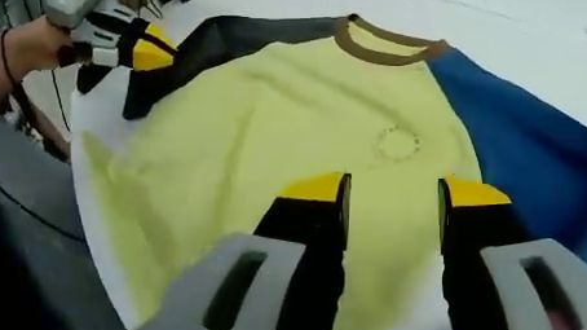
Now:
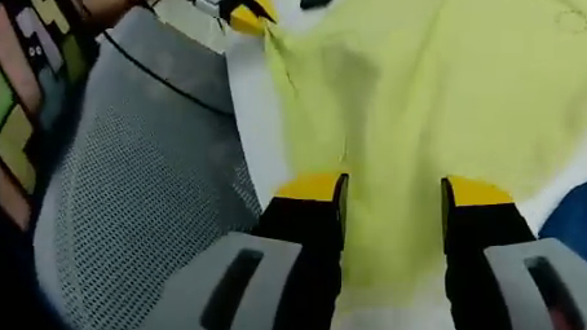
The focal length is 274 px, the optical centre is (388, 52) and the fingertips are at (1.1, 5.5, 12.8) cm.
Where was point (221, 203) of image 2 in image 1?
out of view
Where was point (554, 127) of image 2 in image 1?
[369, 301]
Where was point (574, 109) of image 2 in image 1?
[392, 281]
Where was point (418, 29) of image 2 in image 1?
[218, 165]
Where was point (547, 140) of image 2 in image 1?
[363, 314]
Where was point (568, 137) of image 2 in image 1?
[386, 310]
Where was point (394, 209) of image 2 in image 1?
out of view
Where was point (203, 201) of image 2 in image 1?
out of view
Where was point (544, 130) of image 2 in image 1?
[359, 304]
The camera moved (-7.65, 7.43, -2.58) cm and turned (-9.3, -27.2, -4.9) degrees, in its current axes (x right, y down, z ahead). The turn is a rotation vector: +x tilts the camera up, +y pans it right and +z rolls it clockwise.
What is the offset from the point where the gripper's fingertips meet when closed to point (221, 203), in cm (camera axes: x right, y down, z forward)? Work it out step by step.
Match in image 1: out of view, so can't triangulate
Estimated depth ~ 16.2 cm
Right of the camera ~ -13.2 cm
Down from the camera ~ 12.0 cm
From the fingertips = (right, down, depth) - fingertips = (-13.2, 12.0, 16.2) - (1.1, 5.5, 12.8) = (-14.3, 6.5, 3.4) cm
Between the fingers? no
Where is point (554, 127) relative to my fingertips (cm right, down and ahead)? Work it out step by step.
Match in image 1: (369, 301)
Lens distortion: too large to triangulate
Estimated depth ~ 15.0 cm
Right of the camera ~ 10.8 cm
Down from the camera ~ 4.9 cm
From the fingertips = (right, down, depth) - fingertips = (10.8, 4.9, 15.0) - (1.1, 5.5, 12.8) = (9.7, -0.6, 2.2) cm
Between the fingers? no
